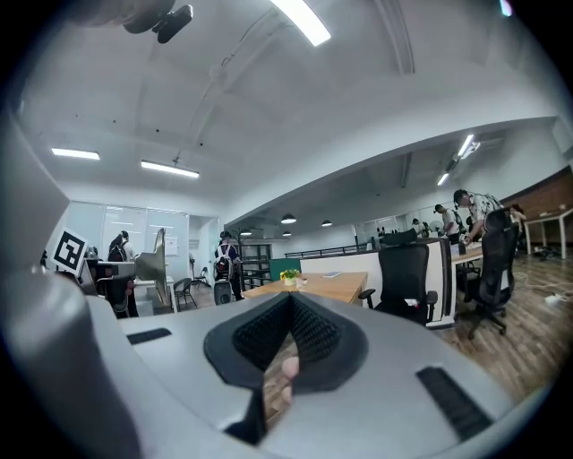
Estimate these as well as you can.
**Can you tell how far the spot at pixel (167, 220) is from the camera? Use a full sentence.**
The spot at pixel (167, 220) lies at roughly 2.794 m from the camera.

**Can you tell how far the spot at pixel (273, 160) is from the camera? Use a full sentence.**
The spot at pixel (273, 160) lies at roughly 2.677 m from the camera.

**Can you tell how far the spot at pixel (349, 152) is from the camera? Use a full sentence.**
The spot at pixel (349, 152) lies at roughly 1.651 m from the camera.

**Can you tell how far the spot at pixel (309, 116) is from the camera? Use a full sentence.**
The spot at pixel (309, 116) lies at roughly 2.107 m from the camera.

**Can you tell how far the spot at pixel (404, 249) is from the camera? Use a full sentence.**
The spot at pixel (404, 249) lies at roughly 1.094 m from the camera.

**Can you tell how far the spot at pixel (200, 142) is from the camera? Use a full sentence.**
The spot at pixel (200, 142) lies at roughly 2.498 m from the camera.

